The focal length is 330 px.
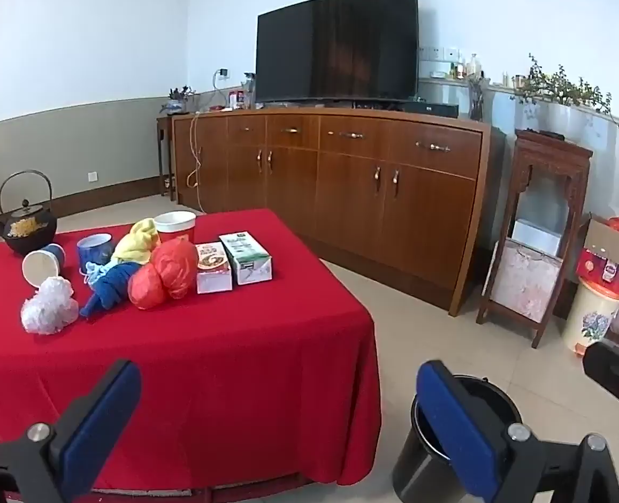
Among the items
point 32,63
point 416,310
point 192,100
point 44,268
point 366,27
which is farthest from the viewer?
point 192,100

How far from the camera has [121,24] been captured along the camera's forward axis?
208.5 centimetres

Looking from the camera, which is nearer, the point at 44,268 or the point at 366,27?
the point at 44,268

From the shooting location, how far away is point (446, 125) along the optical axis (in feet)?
3.59

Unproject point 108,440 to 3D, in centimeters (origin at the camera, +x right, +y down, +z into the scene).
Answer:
(-5.9, 5.7, 7.2)

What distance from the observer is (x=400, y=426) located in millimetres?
747

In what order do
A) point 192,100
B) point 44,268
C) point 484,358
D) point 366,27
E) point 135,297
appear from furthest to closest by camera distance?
point 192,100, point 366,27, point 484,358, point 44,268, point 135,297

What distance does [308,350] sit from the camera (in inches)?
15.88

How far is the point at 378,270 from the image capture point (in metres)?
1.49

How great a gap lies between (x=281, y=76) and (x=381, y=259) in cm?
133.2

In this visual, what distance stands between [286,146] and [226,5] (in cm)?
182.5

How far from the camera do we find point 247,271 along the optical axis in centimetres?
47.6

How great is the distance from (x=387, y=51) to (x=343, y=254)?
1.08 m

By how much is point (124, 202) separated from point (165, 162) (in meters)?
0.54

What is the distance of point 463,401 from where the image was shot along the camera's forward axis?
0.08 meters

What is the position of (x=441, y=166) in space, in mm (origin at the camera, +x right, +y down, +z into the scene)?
(512, -328, 1157)

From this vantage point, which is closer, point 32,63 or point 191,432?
point 191,432

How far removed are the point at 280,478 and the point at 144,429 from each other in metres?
0.29

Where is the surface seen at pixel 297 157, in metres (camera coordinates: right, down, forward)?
(-0.057, -0.481, 1.624)

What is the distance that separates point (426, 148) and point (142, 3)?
2.97 m

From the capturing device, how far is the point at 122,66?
2261 millimetres

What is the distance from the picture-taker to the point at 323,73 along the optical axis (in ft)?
5.54

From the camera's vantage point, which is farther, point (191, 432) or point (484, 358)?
point (484, 358)
